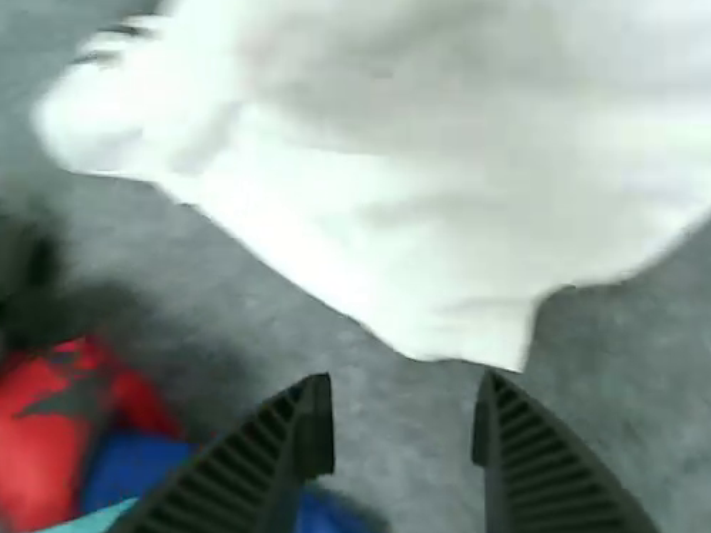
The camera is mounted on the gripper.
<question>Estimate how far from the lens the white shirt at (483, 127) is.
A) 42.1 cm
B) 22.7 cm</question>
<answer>B</answer>
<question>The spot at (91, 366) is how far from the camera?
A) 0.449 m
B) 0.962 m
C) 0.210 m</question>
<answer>C</answer>
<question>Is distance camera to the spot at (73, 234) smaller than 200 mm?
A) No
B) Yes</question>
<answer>A</answer>
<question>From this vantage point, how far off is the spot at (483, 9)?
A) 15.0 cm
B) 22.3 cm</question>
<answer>B</answer>
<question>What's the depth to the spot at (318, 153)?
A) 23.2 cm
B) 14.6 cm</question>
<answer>A</answer>
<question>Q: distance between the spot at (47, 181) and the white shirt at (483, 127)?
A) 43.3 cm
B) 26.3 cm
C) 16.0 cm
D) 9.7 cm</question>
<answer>C</answer>
